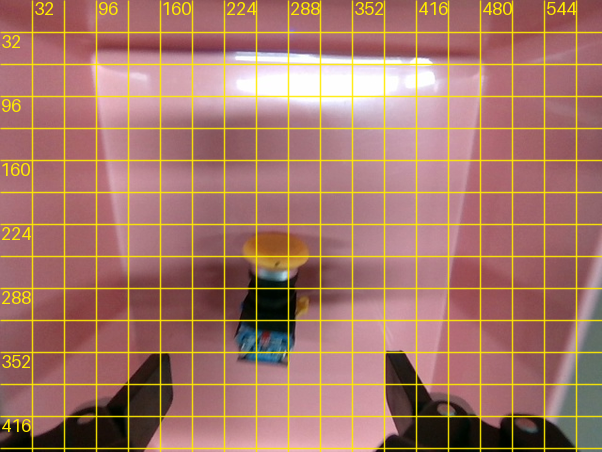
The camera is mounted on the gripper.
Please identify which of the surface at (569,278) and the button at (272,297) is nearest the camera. The surface at (569,278)
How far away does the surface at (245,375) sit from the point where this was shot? 26.3cm
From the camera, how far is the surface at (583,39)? 13.4cm
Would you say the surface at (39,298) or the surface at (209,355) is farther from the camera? The surface at (209,355)
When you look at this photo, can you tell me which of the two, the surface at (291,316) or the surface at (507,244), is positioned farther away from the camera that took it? The surface at (291,316)
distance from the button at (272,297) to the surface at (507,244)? 12.7cm
